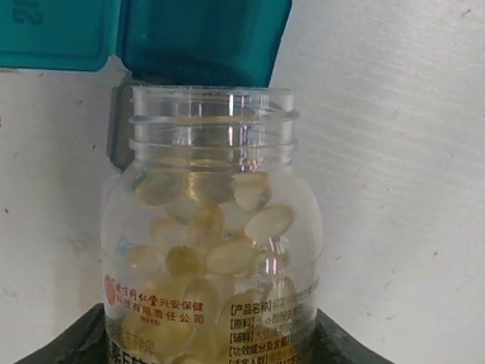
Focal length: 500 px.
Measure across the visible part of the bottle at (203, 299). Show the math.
Actual size ~ 4.5 cm
Edge pixels: (106, 299), (315, 299)
Size in the image = 315 - 106 = 209 px
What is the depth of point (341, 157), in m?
0.163
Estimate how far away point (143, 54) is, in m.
0.123
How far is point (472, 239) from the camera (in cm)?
18.2
